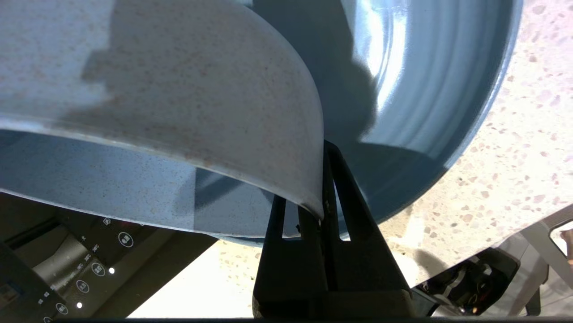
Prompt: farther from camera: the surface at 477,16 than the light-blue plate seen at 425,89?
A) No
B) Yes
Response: A) No

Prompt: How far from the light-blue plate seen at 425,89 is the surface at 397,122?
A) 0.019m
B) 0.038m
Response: A) 0.019m

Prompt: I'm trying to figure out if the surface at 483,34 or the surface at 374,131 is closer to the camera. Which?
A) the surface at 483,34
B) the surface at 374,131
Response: A) the surface at 483,34

